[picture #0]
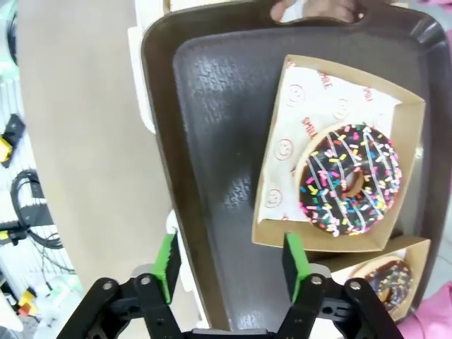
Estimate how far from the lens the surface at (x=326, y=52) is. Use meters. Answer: 0.193 m
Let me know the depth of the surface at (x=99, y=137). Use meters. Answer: 0.391 m
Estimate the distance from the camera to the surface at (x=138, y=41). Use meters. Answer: 0.323 m
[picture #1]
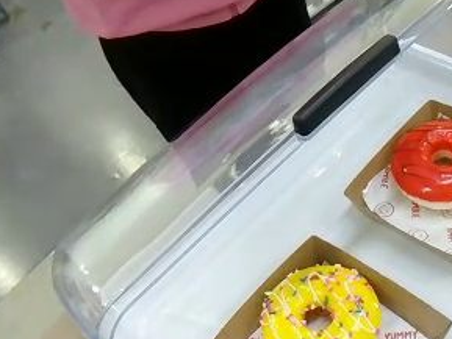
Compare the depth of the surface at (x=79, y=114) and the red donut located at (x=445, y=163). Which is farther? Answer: the surface at (x=79, y=114)
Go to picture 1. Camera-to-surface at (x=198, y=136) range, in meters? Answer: 0.366 m
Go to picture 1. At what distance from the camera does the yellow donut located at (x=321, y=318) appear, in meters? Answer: 0.423 m
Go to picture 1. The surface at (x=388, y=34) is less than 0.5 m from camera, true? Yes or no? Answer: yes
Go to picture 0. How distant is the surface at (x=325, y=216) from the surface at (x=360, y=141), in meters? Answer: 0.064 m
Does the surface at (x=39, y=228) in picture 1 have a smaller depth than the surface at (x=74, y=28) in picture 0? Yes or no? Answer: no
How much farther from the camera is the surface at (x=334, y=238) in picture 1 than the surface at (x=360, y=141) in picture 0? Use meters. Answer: 0.314 m
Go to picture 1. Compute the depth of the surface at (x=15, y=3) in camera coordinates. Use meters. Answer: 3.427 m
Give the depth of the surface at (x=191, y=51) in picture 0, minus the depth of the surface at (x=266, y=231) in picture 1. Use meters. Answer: -0.324 m
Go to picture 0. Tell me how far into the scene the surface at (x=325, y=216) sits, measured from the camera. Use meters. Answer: 0.191 m
